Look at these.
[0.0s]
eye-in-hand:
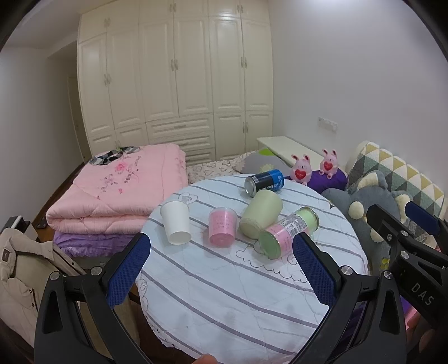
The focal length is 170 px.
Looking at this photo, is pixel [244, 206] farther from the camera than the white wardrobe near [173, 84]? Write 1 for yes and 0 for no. 0
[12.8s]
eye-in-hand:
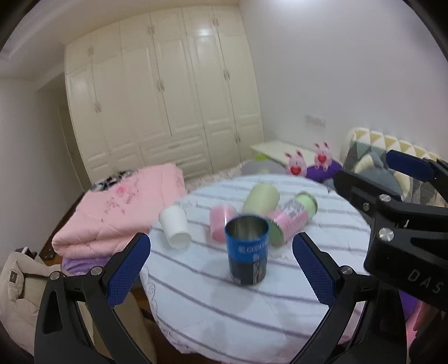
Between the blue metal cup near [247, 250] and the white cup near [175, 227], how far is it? 0.191m
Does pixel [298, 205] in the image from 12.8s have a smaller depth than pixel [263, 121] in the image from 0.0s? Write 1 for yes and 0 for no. 1
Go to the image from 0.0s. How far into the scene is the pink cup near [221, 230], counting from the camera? 0.337m
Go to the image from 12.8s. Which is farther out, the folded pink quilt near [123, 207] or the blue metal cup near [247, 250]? The folded pink quilt
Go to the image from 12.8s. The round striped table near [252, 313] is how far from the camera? 0.203m
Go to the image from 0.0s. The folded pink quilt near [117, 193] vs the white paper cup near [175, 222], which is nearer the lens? The white paper cup
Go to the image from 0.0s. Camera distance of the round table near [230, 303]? 0.244m
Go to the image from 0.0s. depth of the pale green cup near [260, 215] 0.359m
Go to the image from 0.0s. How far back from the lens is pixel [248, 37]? 1.492m
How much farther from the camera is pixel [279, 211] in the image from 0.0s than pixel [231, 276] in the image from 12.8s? 0.125m
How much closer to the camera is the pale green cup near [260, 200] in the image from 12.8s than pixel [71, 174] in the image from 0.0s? 1.995m
